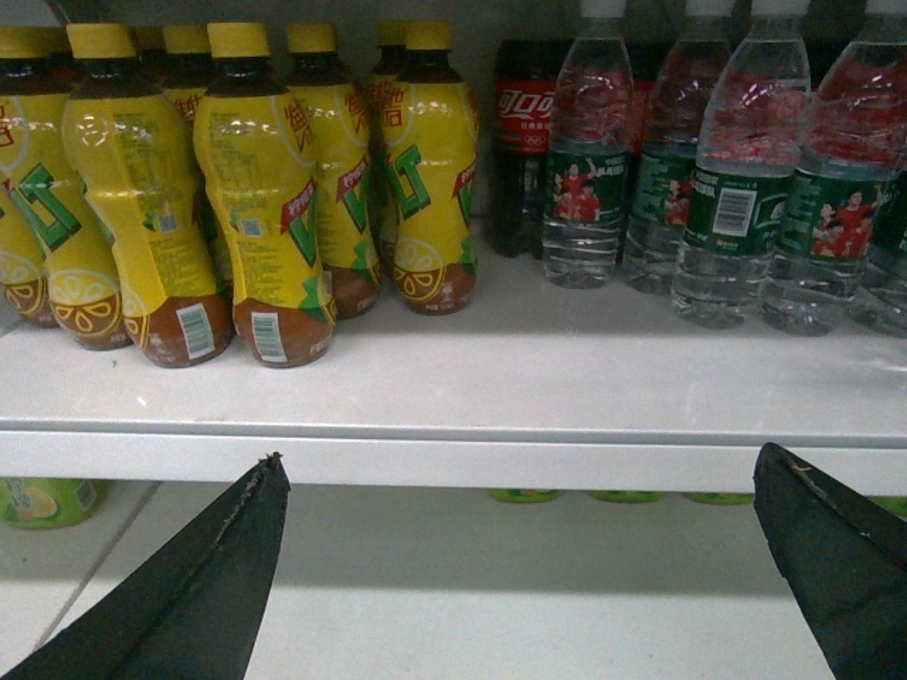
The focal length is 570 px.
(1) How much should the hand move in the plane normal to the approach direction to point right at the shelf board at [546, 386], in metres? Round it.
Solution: 0.05 m right, then 0.14 m down
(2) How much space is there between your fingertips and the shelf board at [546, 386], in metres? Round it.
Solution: about 0.28 m
